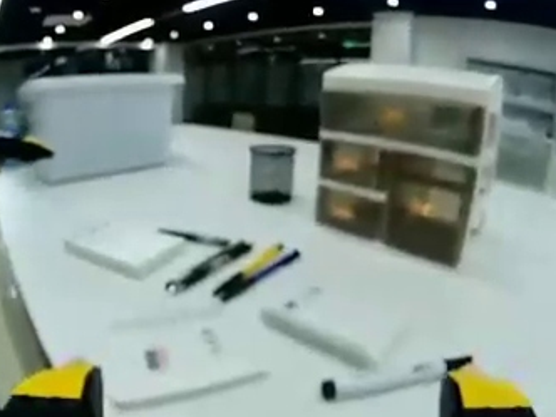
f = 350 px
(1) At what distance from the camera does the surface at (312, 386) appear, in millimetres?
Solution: about 232 mm
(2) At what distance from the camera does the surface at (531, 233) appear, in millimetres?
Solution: about 543 mm
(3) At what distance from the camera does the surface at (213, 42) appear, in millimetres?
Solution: about 5361 mm
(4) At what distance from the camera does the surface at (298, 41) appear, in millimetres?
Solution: about 5179 mm
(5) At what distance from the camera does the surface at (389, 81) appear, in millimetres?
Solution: about 403 mm
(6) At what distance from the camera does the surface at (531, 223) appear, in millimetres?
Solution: about 598 mm
